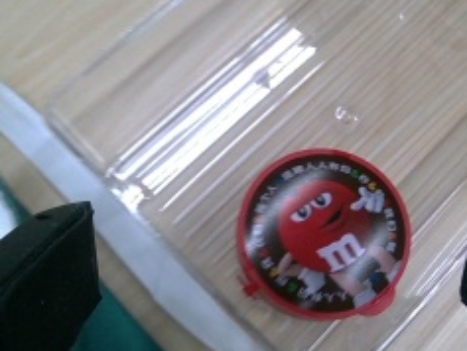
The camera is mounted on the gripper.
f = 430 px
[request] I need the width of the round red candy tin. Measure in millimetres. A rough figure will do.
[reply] 63 millimeters
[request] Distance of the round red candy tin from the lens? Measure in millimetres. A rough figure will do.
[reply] 157 millimeters
